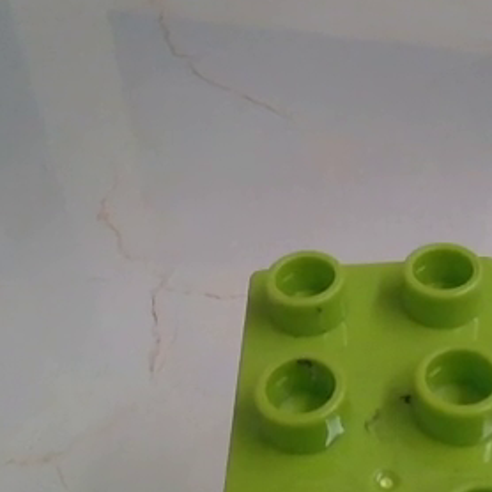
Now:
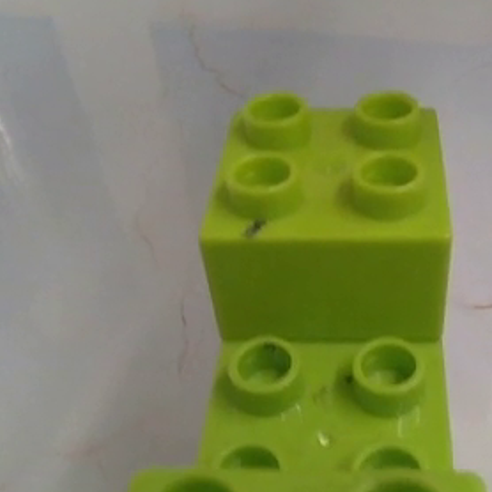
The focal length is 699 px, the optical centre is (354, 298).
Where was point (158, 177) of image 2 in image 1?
[124, 165]
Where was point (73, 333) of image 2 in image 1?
[29, 328]
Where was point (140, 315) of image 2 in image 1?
[105, 311]
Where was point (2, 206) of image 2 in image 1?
out of view
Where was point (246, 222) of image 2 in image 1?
moved
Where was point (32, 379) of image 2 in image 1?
out of view
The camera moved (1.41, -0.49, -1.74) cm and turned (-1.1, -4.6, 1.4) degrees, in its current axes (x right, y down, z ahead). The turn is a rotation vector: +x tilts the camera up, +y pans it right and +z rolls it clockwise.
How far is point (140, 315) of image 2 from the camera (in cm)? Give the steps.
Match in image 1: (105, 311)
Lens distortion: small
Corrected for the turn = (105, 311) rotated by (1.1, 4.6, -1.4) degrees = (167, 303)
Parallax in x = 167 - 140 = 27 px
Pixels from centre = 167 - 354 = -187 px
Depth = (focal length × move right - pixels from centre × move ahead) / parallax = (699 × 1.41 - (-187) × (-1.74)) / 27 = (985.59 - 325.38) / 27 = 660.21 / 27 = 24.5 cm
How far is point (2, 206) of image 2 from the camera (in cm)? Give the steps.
Match in image 1: out of view, so can't triangulate
Estimated depth ≈ 29.8 cm
